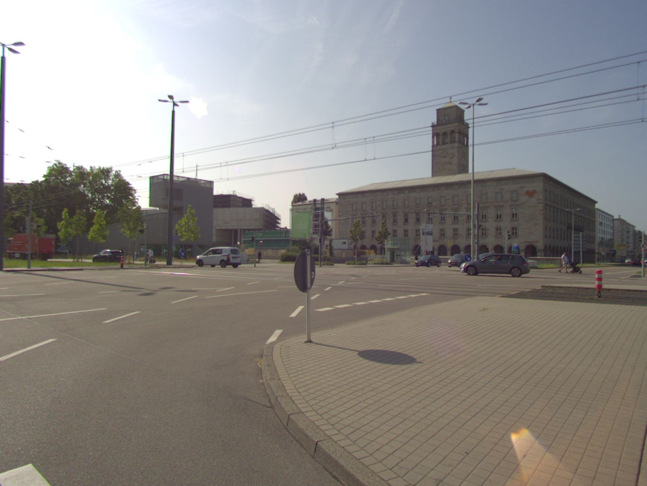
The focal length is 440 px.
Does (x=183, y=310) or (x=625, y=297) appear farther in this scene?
(x=625, y=297)

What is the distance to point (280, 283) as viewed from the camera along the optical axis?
728 inches

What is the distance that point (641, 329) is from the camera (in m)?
7.11

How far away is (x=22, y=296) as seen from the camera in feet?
42.2

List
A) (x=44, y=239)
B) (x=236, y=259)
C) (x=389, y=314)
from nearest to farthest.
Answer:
1. (x=389, y=314)
2. (x=236, y=259)
3. (x=44, y=239)

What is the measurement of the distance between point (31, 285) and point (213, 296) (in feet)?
27.9

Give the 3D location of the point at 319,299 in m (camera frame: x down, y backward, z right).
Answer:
(1.60, -12.85, -0.13)

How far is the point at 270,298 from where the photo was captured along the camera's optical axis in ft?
42.0

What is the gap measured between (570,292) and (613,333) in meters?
10.3

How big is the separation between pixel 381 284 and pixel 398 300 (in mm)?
6648

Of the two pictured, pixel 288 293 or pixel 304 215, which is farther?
pixel 304 215

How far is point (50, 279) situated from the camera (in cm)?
1944

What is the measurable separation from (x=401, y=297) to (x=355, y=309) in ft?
11.0

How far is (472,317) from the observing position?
875 cm

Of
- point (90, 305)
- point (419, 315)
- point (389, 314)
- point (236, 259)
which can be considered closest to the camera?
point (419, 315)

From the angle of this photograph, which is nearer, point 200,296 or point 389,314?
point 389,314

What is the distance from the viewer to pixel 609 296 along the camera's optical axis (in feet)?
47.7

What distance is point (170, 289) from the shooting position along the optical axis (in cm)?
1562

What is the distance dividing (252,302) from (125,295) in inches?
177

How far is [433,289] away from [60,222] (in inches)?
3143

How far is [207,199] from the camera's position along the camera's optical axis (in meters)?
75.1

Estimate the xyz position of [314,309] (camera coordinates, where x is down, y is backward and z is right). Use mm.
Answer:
(1571, -10690, -215)

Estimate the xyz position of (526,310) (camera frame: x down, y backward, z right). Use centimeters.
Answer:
(139, -953, 434)
